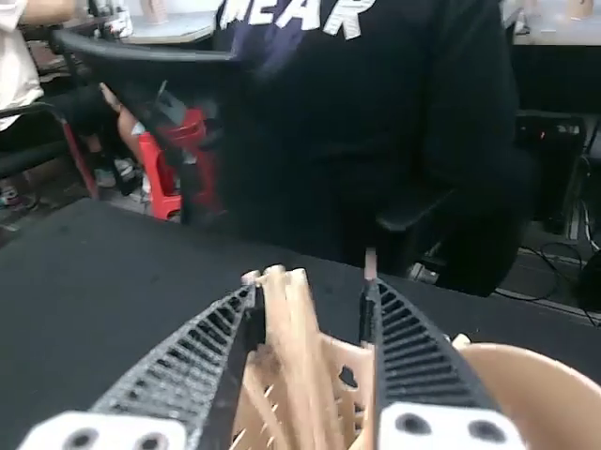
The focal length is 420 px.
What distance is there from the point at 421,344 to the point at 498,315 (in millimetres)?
335

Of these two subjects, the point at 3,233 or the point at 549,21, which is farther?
the point at 3,233

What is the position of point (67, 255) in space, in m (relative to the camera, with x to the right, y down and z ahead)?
(-0.306, 0.038, 0.533)

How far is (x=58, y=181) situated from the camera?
179.0cm

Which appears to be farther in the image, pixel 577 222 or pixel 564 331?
pixel 577 222

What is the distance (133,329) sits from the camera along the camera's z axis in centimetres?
42.7

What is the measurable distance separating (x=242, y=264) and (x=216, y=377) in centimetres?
40.1

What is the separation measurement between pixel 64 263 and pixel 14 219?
4.900ft

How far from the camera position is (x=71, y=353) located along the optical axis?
0.410m

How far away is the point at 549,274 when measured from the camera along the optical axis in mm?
1329

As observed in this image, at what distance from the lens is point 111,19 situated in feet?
5.667

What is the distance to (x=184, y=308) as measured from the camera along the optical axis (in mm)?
442

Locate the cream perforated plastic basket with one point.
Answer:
(346,374)

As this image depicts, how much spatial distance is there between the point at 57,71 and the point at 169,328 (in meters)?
1.575

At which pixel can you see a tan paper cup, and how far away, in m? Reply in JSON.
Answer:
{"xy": [526, 384], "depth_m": 0.175}

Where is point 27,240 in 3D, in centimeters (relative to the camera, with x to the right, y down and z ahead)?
(-38.0, 2.0, 56.9)

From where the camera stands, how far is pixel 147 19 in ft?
6.064

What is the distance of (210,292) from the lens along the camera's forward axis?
1.502ft

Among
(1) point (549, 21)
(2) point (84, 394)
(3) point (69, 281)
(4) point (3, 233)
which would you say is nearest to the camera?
(2) point (84, 394)
